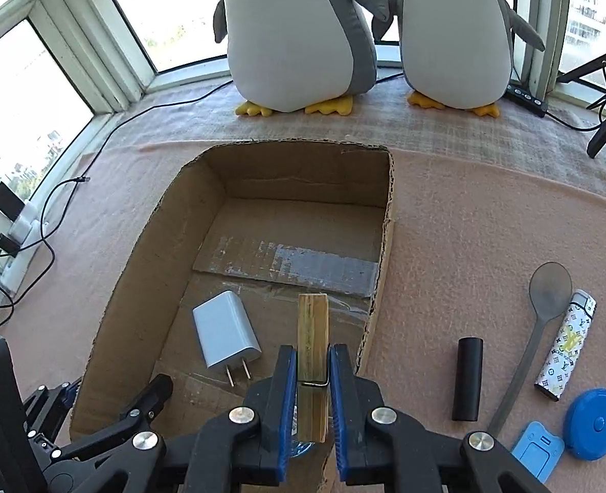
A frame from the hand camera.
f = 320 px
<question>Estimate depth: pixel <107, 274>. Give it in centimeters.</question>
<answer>29.6 cm</answer>
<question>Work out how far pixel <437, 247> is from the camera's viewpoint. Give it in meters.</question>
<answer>0.219 m</answer>
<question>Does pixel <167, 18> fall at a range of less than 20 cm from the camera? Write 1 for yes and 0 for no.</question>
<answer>0</answer>
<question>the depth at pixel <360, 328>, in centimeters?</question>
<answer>19.6 cm</answer>
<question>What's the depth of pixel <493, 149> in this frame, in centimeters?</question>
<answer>25.9 cm</answer>
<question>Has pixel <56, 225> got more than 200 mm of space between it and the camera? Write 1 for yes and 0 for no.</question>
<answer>1</answer>
